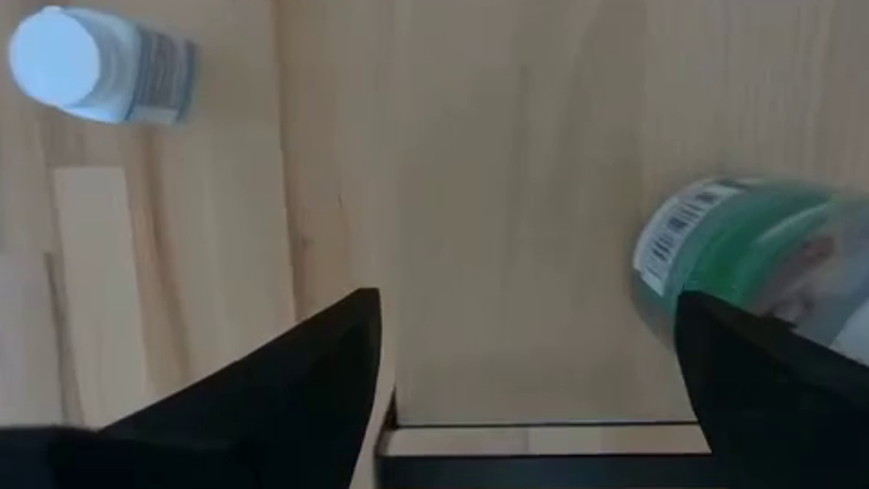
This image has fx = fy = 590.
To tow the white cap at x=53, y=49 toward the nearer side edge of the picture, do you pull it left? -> yes
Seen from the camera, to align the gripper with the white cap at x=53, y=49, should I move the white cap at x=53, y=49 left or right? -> right
